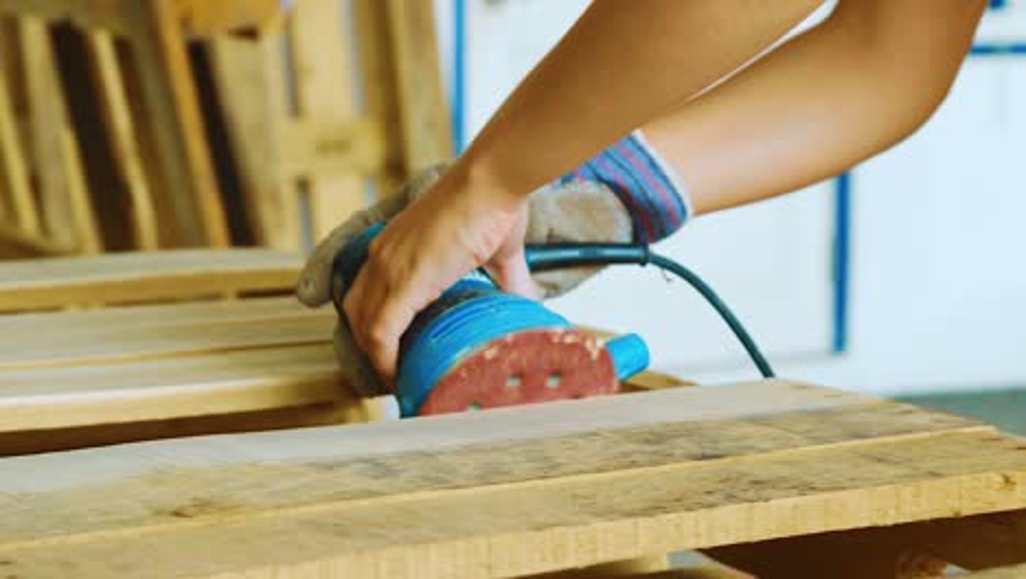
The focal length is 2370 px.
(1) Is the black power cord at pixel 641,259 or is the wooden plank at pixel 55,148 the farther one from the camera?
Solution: The wooden plank
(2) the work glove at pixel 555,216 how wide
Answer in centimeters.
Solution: 11.1 centimeters
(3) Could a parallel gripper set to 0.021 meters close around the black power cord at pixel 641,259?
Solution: Yes
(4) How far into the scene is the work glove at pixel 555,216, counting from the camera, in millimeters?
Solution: 1589 millimeters
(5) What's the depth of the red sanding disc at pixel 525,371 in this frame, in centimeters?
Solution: 134.4 centimeters
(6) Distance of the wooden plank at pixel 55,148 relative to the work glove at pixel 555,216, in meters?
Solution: 1.547 meters
